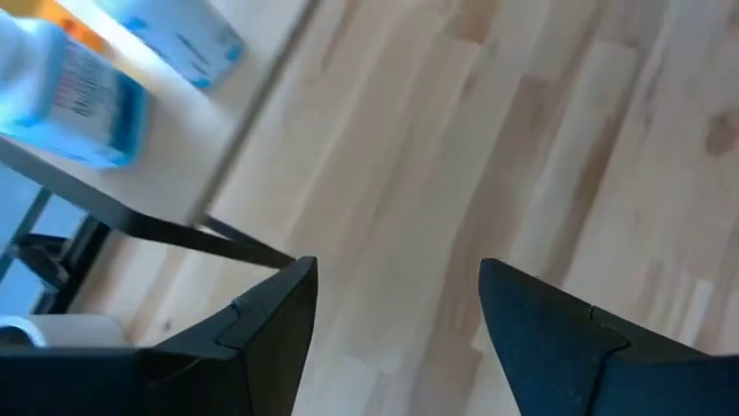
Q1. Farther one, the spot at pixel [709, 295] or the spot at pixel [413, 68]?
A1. The spot at pixel [413, 68].

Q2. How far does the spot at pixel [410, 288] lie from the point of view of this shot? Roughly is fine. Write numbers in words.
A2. Three hundred five millimetres.

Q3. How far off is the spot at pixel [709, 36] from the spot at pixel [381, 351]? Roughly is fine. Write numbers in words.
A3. Three hundred sixty-seven millimetres.

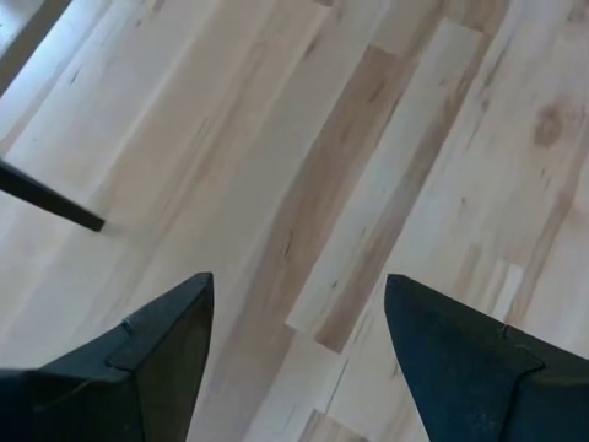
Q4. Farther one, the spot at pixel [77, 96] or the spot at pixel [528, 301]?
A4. The spot at pixel [77, 96].

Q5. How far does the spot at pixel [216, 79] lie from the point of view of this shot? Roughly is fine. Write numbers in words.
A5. Three hundred twenty-nine millimetres.

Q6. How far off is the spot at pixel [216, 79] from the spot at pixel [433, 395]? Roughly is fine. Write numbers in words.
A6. Three hundred five millimetres.

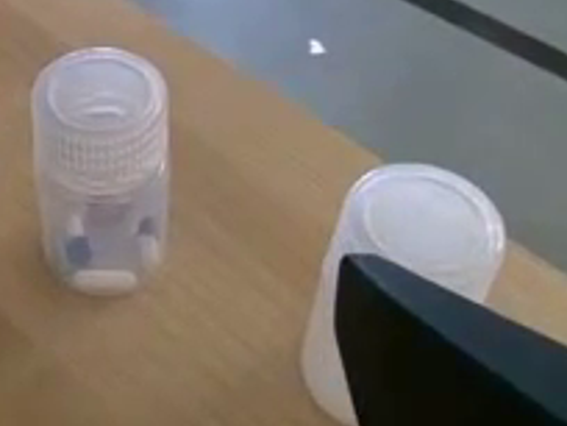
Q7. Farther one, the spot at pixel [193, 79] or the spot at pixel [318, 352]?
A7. The spot at pixel [193, 79].

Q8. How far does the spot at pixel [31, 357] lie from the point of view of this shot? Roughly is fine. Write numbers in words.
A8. Two hundred twenty-six millimetres.

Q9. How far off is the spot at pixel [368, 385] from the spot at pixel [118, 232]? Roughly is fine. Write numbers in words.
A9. One hundred thirty millimetres.

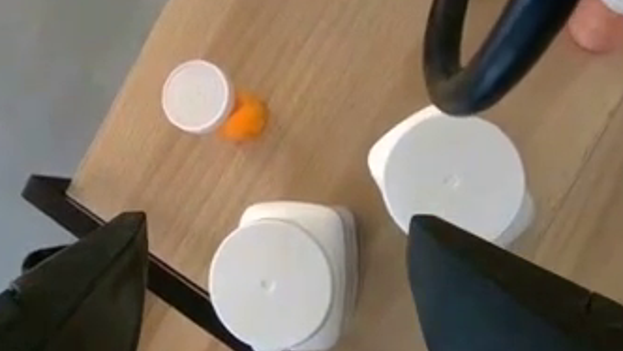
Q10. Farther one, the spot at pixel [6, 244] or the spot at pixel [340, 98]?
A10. The spot at pixel [6, 244].

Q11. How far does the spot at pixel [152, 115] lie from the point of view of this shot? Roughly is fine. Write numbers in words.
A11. Two hundred eighty-five millimetres.

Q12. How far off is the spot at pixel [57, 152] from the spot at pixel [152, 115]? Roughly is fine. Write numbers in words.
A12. One thousand two hundred twenty-three millimetres.

